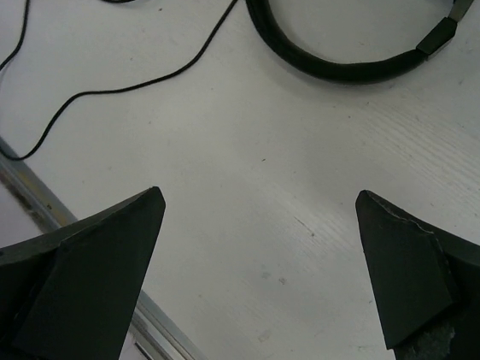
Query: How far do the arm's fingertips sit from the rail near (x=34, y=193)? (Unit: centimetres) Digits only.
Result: 33.8
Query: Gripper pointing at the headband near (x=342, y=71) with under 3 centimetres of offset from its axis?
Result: No.
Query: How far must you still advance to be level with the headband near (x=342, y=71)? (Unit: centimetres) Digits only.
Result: 11.9
